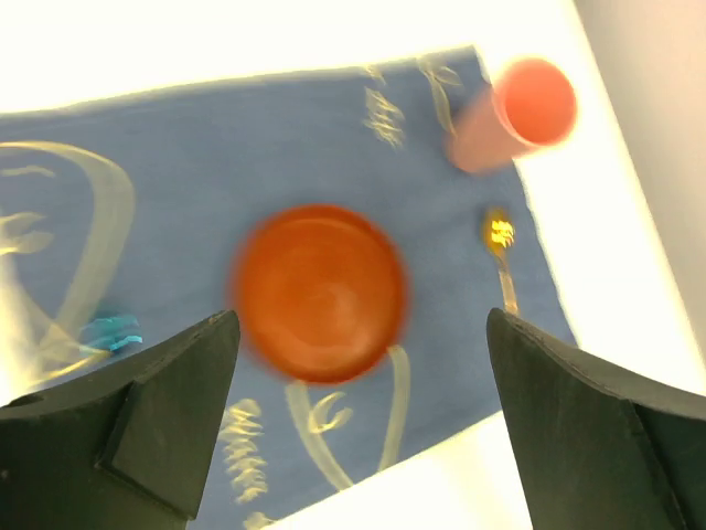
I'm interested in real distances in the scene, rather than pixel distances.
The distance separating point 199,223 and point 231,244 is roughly 3.6 cm.
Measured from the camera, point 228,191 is 43.2 cm away.
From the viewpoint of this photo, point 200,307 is 40.7 cm away.
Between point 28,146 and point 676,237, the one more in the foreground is point 28,146.
